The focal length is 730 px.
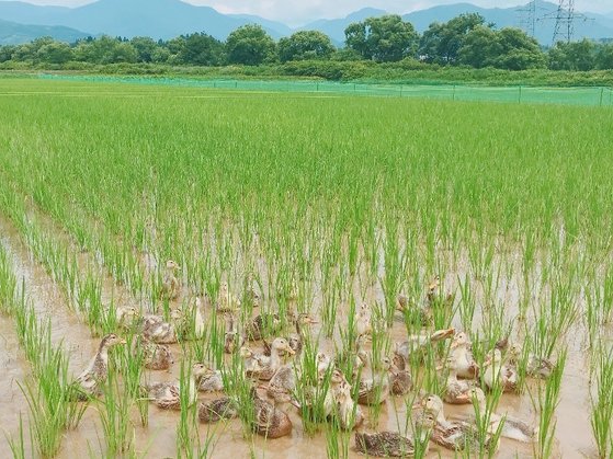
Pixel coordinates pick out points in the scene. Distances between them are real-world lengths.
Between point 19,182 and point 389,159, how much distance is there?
4011 millimetres

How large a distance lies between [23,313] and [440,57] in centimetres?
6533

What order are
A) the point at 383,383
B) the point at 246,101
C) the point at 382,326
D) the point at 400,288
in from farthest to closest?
the point at 246,101, the point at 400,288, the point at 382,326, the point at 383,383

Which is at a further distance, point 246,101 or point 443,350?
point 246,101

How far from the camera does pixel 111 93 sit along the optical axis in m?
26.1

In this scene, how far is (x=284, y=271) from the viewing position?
391 centimetres

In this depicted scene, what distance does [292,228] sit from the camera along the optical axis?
5398 mm

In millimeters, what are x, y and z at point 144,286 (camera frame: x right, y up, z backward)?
(-937, -329, -4203)

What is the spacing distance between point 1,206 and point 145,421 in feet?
14.0

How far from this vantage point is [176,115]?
49.1ft

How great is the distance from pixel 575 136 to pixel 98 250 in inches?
334

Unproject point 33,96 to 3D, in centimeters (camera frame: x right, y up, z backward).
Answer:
(-830, 404, -2202)

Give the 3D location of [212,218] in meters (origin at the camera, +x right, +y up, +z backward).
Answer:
(-0.76, 0.09, -5.88)

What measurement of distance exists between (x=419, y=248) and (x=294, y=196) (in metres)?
1.66

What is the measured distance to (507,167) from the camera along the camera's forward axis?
7813 millimetres

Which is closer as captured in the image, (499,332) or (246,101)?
(499,332)

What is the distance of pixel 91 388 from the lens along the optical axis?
2769 mm

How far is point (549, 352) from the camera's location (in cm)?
320

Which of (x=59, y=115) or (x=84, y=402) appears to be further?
(x=59, y=115)

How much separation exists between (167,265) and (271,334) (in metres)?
0.95

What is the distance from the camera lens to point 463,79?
43.2 m

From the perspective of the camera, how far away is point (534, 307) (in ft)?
12.9

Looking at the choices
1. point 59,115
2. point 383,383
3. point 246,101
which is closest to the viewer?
point 383,383
